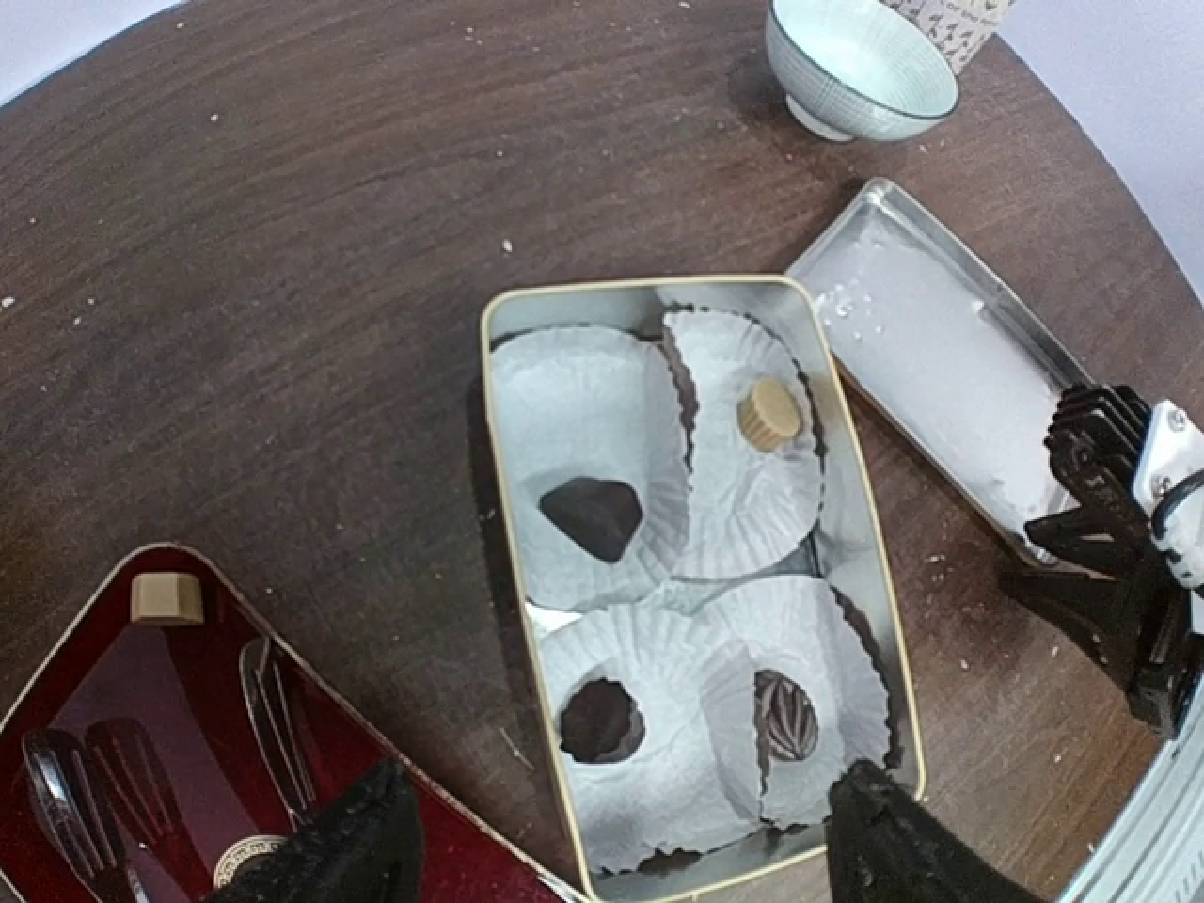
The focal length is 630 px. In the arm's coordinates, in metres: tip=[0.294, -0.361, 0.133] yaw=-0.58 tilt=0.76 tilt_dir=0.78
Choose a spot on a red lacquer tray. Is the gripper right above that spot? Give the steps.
Red lacquer tray: at (170, 678)
Going straight down, the gripper lands at: (562, 732)
Error right in the picture ≈ -0.143 m
Error up in the picture ≈ 0.004 m
Picture right, in the arm's axes = (cos(yaw), sin(yaw)) = (cos(-0.58), sin(-0.58)) = (0.836, -0.548)
Picture up, in the arm's axes = (-sin(yaw), cos(yaw)) = (0.548, 0.836)
Move = error right × picture right + error up × picture up = -0.143 × (0.836, -0.548) + 0.004 × (0.548, 0.836) = (-0.117, 0.082) m
New position = tip + move = (0.294, -0.361) + (-0.117, 0.082) = (0.177, -0.279) m
Length of the move = √((-0.117)² + 0.082²) = 0.143 m
Lined up (within 0.02 m)? 0.143 ≥ 0.02, so no
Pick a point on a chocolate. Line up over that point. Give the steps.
Chocolate: at (595, 512)
Going straight down, the gripper lands at: (562, 732)
Error right in the picture ≈ 0.008 m
Error up in the picture ≈ 0.072 m
Picture right, in the arm's axes = (cos(yaw), sin(yaw)) = (cos(-0.58), sin(-0.58)) = (0.836, -0.548)
Picture up, in the arm's axes = (-sin(yaw), cos(yaw)) = (0.548, 0.836)
Move = error right × picture right + error up × picture up = 0.008 × (0.836, -0.548) + 0.072 × (0.548, 0.836) = (0.046, 0.056) m
New position = tip + move = (0.294, -0.361) + (0.046, 0.056) = (0.340, -0.305) m
Length of the move = √(0.046² + 0.056²) = 0.072 m
Already lined up (within 0.02 m)? 0.072 ≥ 0.02, so no
